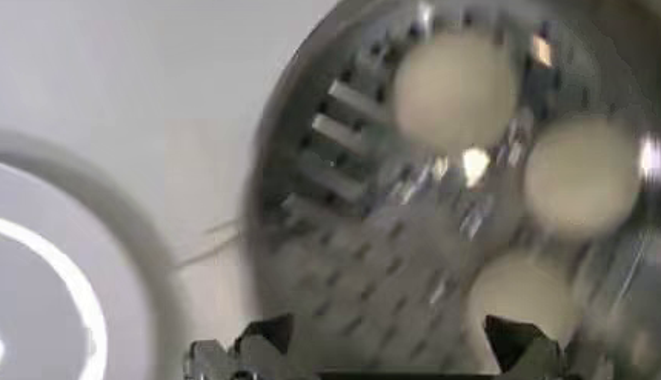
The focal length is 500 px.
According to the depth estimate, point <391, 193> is 327 mm from the camera.
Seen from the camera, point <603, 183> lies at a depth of 298 mm.
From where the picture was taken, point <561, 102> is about 329 mm away.
